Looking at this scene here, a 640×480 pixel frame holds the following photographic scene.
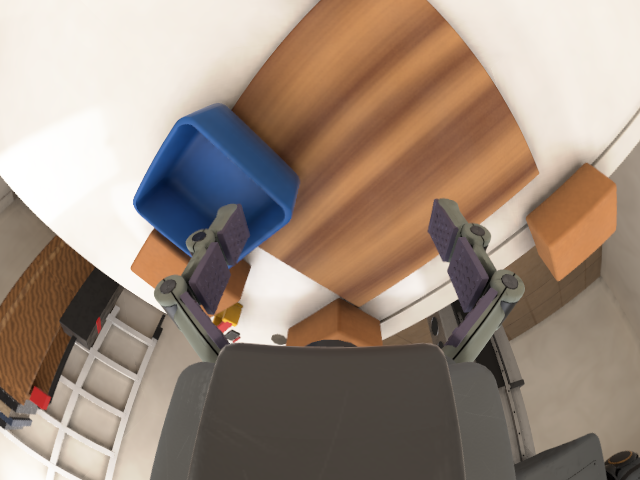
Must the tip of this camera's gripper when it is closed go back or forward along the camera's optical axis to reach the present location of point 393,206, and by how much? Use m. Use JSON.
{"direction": "forward", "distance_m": 0.058}

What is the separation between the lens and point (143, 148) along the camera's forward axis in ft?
0.593

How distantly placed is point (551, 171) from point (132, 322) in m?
2.552

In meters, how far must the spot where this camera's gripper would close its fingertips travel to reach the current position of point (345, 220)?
0.070

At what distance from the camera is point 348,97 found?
14.7 centimetres

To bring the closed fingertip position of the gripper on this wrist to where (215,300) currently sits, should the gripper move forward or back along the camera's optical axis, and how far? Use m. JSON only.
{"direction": "back", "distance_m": 0.034}

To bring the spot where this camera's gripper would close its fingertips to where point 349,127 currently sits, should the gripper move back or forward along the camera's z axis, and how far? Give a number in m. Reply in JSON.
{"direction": "forward", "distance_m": 0.021}

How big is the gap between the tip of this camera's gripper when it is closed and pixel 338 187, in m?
0.057

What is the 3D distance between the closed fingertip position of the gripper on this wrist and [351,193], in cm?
6.0

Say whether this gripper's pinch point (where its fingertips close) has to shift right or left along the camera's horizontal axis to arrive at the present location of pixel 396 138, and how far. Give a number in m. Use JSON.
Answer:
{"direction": "right", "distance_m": 0.044}

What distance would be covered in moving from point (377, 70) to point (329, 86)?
0.109ft

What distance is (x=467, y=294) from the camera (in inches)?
3.62

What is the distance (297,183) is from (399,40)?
121 millimetres

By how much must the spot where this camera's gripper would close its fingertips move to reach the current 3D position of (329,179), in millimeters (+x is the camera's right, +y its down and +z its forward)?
(-3, -32, 47)

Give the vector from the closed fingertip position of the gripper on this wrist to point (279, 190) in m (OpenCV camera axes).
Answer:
(-0.034, -0.016, 0.007)

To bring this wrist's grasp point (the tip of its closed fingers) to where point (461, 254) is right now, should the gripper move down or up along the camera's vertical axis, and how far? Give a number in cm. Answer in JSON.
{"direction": "down", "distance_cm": 2.0}

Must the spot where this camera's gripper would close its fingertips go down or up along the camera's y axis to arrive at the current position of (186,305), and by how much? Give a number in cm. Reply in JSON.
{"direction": "down", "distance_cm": 3.7}

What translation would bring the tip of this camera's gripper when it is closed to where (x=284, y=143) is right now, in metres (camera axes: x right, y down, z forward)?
(-0.035, -0.055, 0.030)

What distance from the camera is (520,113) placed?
145 millimetres

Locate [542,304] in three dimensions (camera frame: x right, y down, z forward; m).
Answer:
(2.176, 0.631, 1.746)
